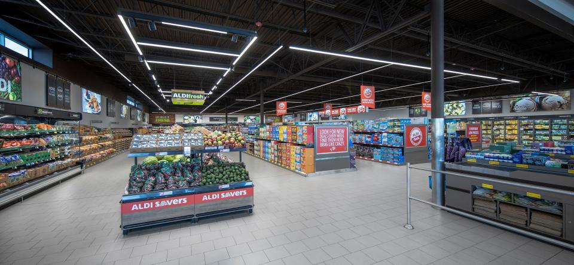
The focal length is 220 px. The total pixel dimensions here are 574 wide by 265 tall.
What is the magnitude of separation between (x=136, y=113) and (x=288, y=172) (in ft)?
68.2

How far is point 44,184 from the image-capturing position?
18.7 ft

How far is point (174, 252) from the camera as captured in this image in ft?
9.44

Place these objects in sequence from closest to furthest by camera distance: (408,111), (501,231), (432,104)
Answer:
(501,231)
(432,104)
(408,111)

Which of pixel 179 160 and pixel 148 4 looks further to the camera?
pixel 148 4

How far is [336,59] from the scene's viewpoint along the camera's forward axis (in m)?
10.7

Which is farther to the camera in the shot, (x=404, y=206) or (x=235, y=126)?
(x=235, y=126)

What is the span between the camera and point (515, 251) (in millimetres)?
2838

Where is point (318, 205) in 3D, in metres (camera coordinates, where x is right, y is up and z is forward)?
(0.69, -1.56, 4.66)

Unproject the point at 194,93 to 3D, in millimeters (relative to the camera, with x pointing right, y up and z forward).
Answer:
(-4918, 2085, 11531)

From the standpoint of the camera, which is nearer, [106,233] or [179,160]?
[106,233]

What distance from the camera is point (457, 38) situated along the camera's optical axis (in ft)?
23.8

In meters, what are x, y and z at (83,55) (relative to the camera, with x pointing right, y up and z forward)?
(-8.92, 3.39, 9.49)

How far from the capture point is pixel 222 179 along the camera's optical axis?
405 centimetres

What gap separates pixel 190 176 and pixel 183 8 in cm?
475

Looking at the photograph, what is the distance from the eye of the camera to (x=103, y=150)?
11852 millimetres

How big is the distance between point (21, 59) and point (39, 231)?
6363 millimetres

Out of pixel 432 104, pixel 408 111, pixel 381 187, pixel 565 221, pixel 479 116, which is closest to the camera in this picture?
pixel 565 221

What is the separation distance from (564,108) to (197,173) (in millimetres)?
22131

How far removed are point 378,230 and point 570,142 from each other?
14.2 feet

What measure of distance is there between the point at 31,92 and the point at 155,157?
5031 mm

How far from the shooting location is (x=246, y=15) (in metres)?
6.66

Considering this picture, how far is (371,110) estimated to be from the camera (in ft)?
95.0
